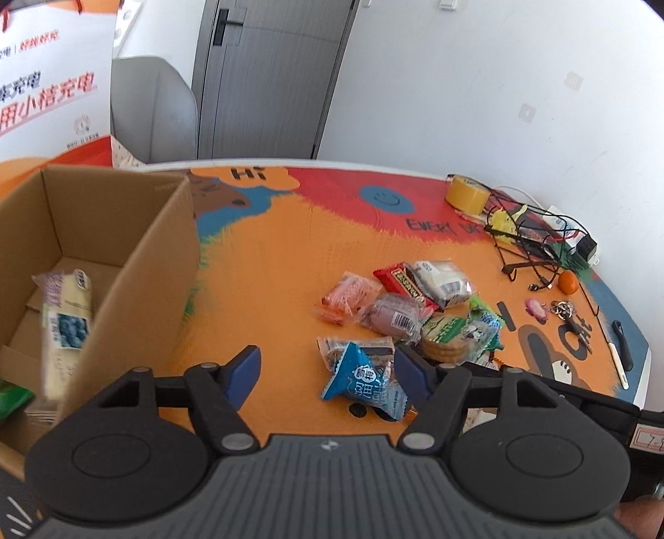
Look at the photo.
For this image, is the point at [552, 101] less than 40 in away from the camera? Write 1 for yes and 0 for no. 1
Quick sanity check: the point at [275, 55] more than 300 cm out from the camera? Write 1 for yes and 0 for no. 0
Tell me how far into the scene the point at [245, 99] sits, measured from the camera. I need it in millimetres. Approximately 1551 mm.
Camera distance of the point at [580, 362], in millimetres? Approximately 298 mm.
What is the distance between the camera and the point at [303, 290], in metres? 0.28 m.
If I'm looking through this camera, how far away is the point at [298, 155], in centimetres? Approximately 197 cm.
